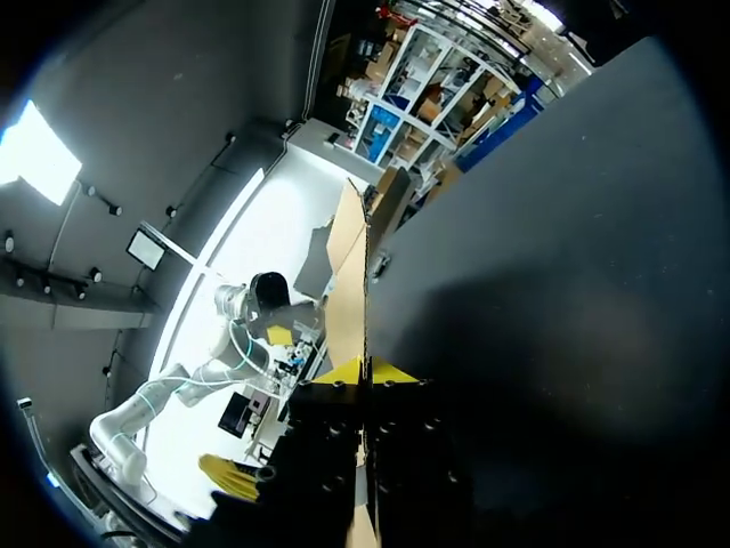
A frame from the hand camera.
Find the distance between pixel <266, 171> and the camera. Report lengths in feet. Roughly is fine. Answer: 11
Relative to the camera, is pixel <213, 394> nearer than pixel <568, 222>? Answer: no
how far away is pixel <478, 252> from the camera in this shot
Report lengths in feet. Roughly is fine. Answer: 1
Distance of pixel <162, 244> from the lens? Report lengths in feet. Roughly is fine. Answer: 4
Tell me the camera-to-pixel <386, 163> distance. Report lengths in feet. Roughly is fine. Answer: 11
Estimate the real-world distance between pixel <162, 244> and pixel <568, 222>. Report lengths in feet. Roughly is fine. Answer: 7
